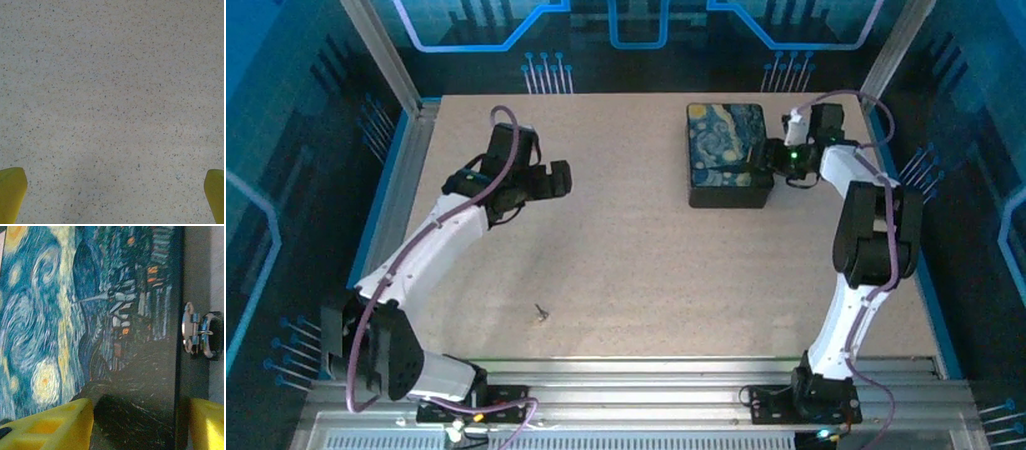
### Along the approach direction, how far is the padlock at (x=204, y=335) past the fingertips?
About 2.6 cm.

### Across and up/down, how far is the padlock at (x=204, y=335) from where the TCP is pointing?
Translate 3.7 cm to the right and 2.8 cm up.

